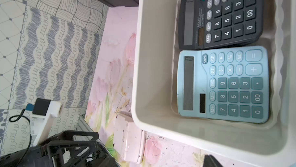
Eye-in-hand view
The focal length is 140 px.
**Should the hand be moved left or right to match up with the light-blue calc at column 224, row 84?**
right

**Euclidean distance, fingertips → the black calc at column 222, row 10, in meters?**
about 0.261 m

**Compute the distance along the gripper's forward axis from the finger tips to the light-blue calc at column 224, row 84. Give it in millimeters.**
about 155 mm

